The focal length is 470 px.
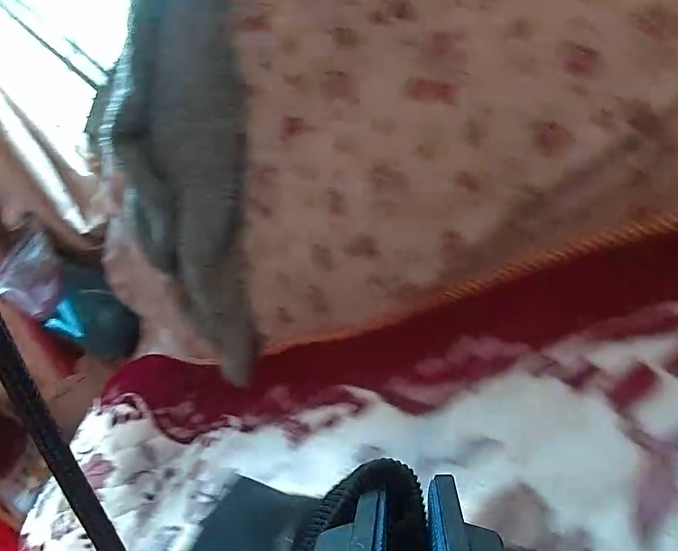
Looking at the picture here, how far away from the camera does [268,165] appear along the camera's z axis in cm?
53.5

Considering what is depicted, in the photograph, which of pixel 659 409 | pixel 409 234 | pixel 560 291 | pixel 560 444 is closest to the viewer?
pixel 659 409

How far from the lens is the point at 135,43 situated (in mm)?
543

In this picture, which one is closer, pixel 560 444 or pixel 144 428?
pixel 560 444

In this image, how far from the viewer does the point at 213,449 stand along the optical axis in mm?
534

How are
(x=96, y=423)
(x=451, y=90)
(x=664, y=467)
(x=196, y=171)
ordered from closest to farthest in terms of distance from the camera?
(x=664, y=467) < (x=451, y=90) < (x=196, y=171) < (x=96, y=423)

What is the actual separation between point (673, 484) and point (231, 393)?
59.1cm

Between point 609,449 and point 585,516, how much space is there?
0.033 m

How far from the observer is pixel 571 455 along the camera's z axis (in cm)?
17.3

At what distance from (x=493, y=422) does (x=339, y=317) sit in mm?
289

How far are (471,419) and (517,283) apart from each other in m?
0.133

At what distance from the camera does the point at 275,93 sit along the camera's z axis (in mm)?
493

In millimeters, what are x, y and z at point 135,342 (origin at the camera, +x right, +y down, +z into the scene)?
(-595, 170, 1274)

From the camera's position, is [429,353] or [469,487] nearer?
[469,487]

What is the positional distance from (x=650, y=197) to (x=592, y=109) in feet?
0.226

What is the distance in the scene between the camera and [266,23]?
1.503ft

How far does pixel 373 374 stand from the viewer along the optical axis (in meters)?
0.392

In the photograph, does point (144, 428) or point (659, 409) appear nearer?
point (659, 409)

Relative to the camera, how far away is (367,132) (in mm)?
422

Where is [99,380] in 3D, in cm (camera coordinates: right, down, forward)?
(-86.6, 33.1, 150.3)

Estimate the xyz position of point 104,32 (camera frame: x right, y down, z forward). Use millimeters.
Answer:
(-735, -785, 1199)

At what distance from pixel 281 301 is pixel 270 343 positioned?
7.4 cm

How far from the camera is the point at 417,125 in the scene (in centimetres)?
38.0
